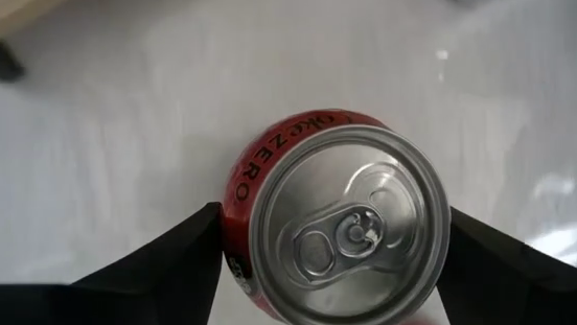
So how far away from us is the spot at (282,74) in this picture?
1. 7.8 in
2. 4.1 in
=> 1
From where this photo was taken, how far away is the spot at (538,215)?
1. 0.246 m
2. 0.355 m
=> 1
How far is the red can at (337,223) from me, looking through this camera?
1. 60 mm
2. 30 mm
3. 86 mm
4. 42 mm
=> 3
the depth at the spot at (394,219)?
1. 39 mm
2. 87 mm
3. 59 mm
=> 2
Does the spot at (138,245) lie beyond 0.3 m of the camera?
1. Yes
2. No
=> 2
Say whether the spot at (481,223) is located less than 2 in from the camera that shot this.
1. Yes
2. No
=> 2
